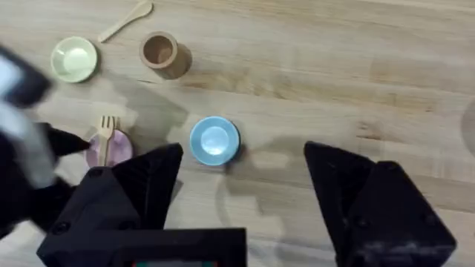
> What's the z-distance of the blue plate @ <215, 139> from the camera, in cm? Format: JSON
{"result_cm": 43.2}
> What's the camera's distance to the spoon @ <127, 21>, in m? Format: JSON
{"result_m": 0.465}
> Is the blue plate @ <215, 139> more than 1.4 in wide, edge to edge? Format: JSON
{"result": true}
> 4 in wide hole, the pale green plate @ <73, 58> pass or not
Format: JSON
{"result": true}
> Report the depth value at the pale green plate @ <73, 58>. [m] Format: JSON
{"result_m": 0.460}
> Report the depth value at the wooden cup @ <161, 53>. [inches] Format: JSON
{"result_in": 16.9}
